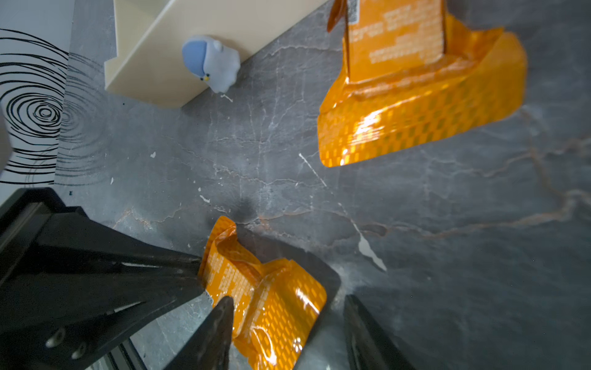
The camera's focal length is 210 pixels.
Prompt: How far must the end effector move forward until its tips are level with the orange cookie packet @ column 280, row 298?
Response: 0.7 centimetres.

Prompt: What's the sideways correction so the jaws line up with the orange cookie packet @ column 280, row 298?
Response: Left by 0.5 centimetres.

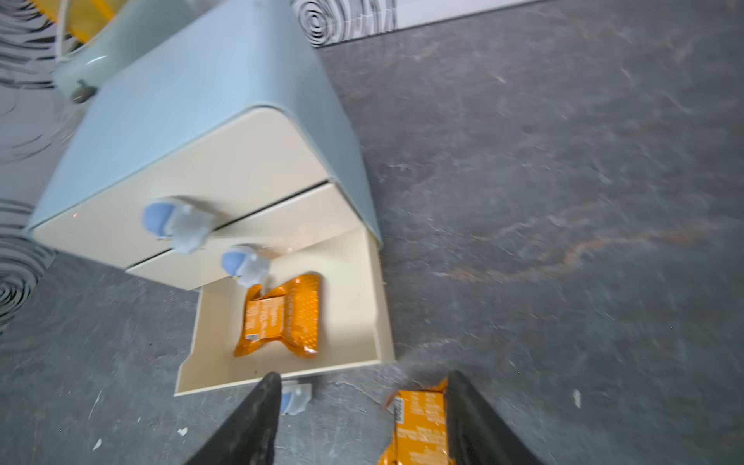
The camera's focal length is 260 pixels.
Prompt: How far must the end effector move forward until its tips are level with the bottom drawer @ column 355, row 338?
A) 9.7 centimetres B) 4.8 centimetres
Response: A

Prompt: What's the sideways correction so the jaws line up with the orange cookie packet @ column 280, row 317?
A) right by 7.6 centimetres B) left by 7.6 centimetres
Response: B

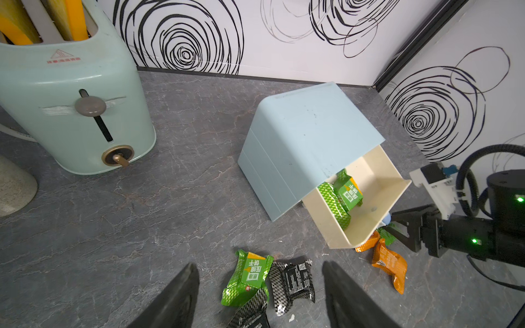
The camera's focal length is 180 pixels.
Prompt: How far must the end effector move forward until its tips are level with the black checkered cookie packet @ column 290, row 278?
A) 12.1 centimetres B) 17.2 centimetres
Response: A

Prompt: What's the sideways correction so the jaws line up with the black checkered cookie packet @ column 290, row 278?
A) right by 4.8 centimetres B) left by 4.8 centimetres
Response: A

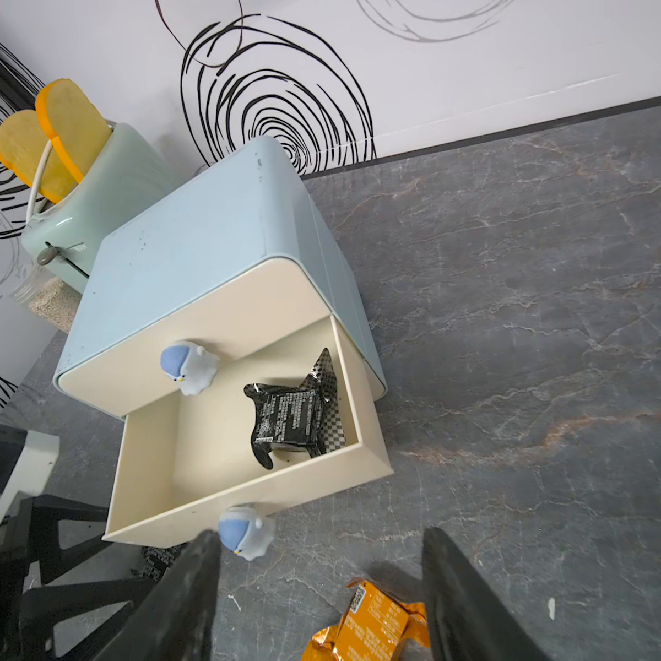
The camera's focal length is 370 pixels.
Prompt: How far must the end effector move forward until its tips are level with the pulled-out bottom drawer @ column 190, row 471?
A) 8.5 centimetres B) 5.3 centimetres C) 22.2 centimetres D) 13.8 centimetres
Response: D

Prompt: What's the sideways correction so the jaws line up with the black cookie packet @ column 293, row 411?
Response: Left by 1.9 centimetres.

